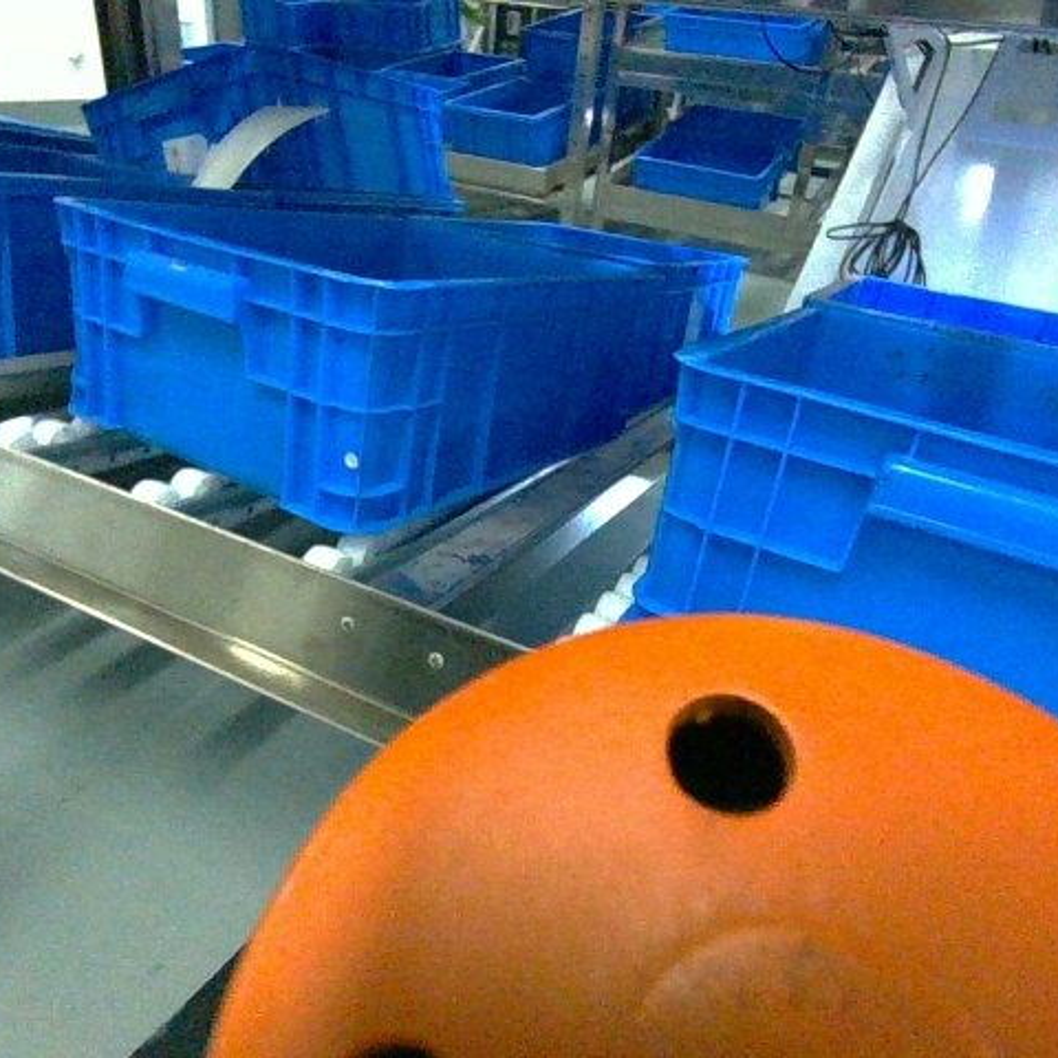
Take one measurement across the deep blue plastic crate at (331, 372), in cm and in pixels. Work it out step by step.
Physical span ≈ 45.0 cm
Opposite edges: (79, 359), (616, 387)
Span in the image = √((616 - 79)² + (387 - 359)²) = 538 px
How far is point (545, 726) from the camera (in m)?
0.08
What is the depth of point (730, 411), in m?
0.42
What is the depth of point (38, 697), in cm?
91.8
